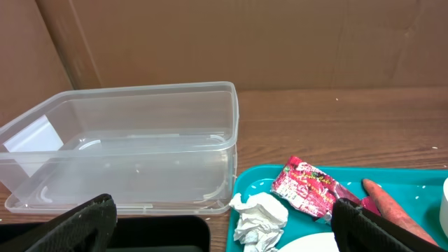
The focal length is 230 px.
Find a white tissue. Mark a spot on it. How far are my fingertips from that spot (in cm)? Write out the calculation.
Where the fingertips would meet: at (222, 207), depth ~ 9.5 cm
White tissue: at (263, 213), depth ~ 24.6 cm
Forward = object depth - fingertip depth = 24.6 - 9.5 = 15.1 cm
Right of the fingertips ~ 4.3 cm
Down from the fingertips ~ 6.0 cm
Straight-line distance = sqrt(forward**2 + right**2 + down**2) = sqrt(15.1**2 + 4.3**2 + 6.0**2) = 16.8 cm
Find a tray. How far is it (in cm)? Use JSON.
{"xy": [413, 185], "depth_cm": 30.2}
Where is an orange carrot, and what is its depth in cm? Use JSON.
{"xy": [393, 212], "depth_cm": 24.8}
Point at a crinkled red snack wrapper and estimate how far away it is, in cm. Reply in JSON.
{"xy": [304, 185], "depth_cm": 29.2}
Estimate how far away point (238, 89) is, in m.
0.626
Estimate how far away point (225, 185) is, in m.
0.277
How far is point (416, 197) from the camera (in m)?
0.286
